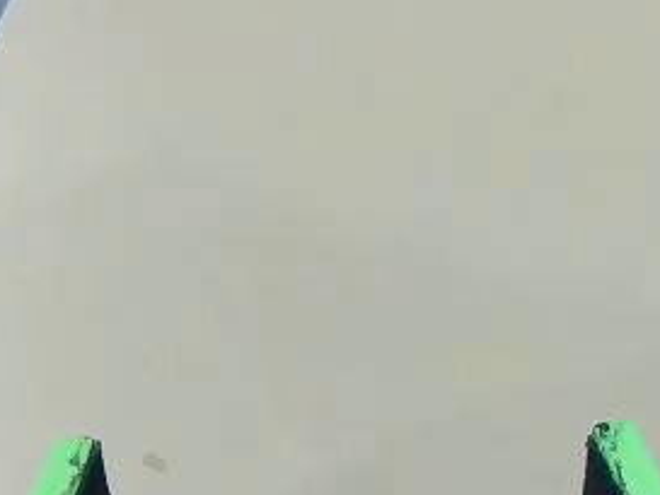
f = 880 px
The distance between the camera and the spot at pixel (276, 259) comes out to 18 inches.
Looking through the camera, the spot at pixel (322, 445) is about 17 inches away.
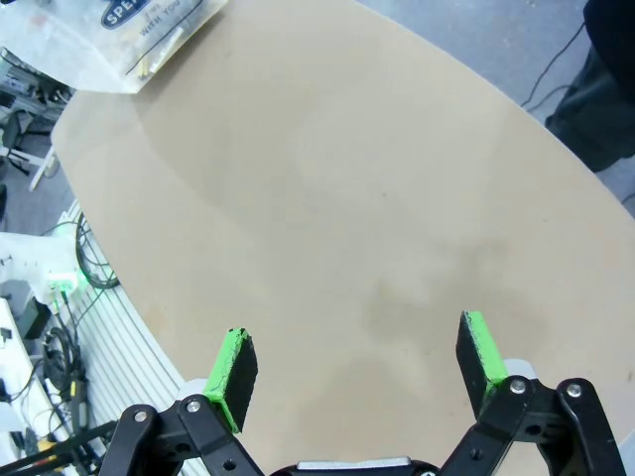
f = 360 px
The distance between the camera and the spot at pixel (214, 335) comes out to 19 inches.
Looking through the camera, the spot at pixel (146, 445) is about 3 inches away.
